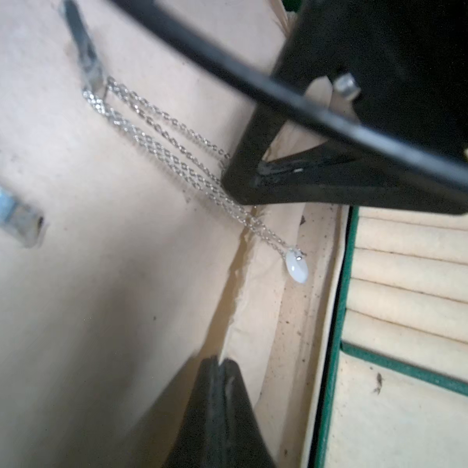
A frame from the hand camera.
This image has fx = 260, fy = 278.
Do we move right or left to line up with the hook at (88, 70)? Easy: left.
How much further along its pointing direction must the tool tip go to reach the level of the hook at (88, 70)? 0.9 inches ahead.
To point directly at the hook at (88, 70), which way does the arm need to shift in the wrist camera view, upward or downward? Head up to aim at the hook at (88, 70).
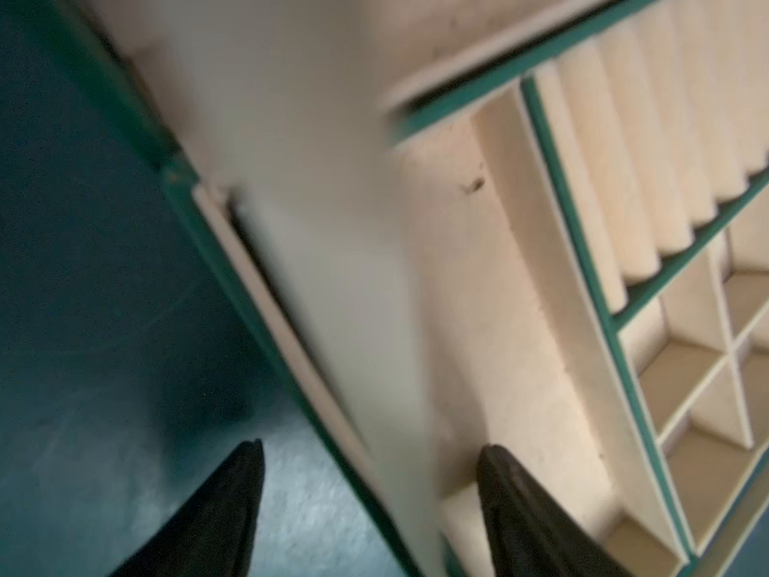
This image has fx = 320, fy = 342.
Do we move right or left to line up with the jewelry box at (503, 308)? Easy: right.
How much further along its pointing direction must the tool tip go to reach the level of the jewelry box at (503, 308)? 0.7 inches ahead.
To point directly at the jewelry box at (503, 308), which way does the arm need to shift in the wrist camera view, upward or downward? Head up to aim at the jewelry box at (503, 308).
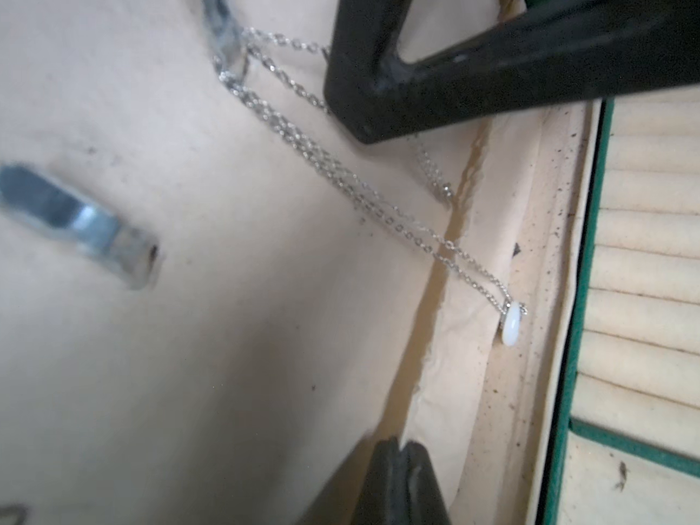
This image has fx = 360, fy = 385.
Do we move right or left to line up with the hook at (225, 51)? Easy: left.
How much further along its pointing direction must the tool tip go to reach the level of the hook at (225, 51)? 0.8 inches ahead.
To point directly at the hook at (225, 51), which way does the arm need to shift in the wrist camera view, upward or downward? Head up to aim at the hook at (225, 51).
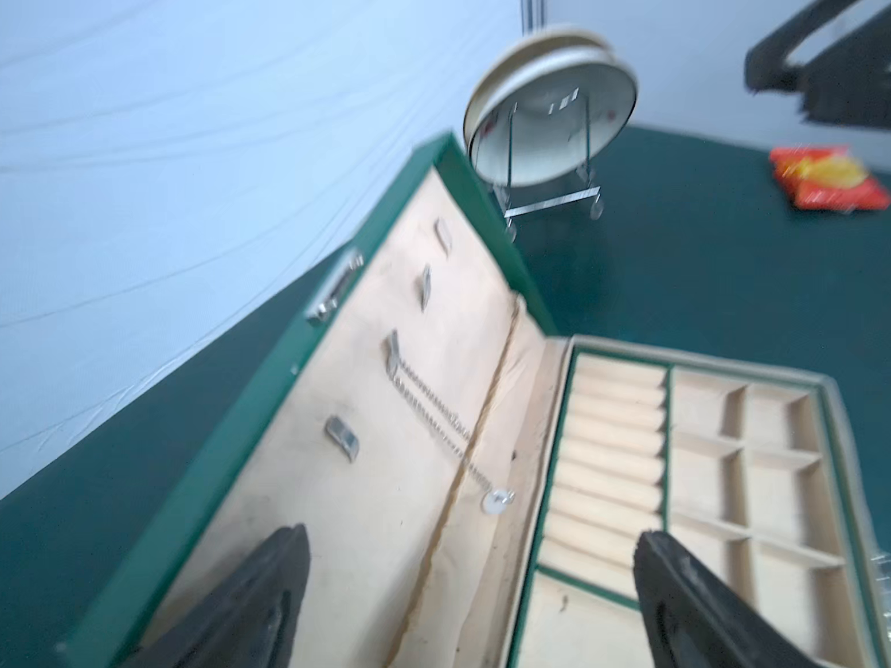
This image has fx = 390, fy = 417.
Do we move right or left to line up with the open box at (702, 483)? Easy: right.
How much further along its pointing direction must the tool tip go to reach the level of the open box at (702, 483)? 4.7 inches ahead.
